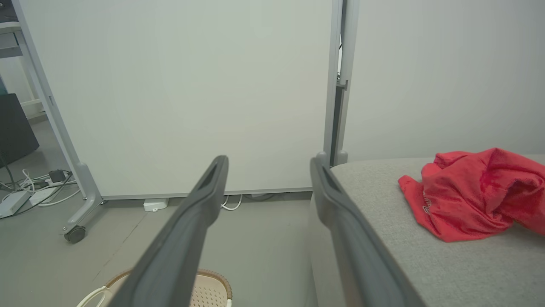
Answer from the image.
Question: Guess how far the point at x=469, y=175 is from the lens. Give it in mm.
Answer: roughly 256 millimeters

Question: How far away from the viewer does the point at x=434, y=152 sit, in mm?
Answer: roughly 795 millimeters

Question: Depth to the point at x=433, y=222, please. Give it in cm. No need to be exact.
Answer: roughly 27 centimeters

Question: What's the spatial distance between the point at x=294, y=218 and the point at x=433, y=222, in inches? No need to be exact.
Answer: roughly 23 inches

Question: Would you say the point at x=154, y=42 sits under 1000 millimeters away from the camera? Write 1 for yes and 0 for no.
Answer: 1

